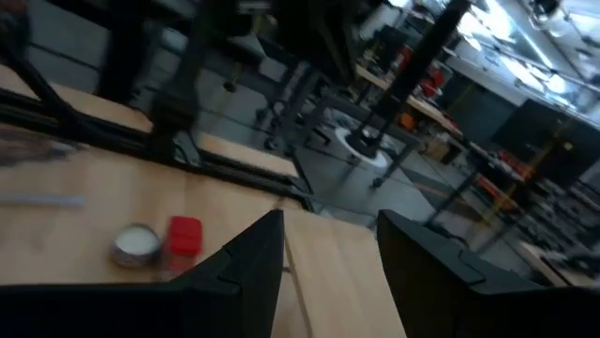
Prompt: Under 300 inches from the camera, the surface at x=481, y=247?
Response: Yes

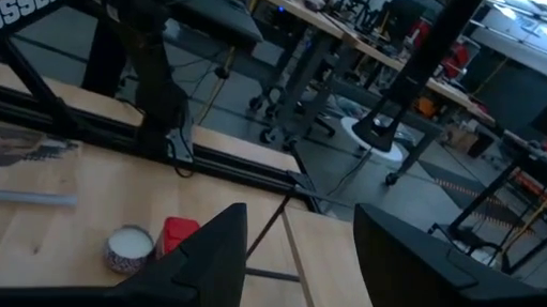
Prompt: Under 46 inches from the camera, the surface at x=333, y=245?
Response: Yes

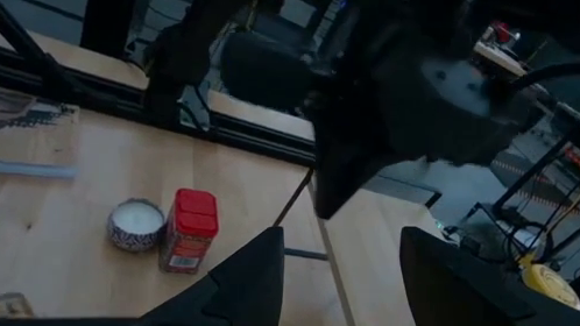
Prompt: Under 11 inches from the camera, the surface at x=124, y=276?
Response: No

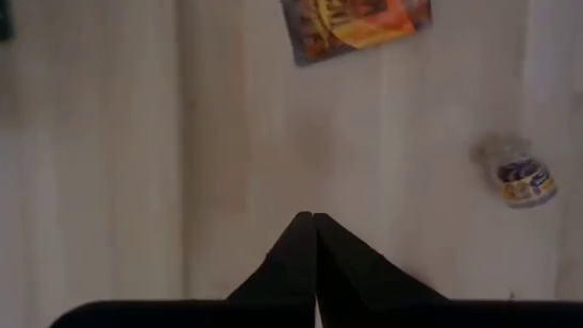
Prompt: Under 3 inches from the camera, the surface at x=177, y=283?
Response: No

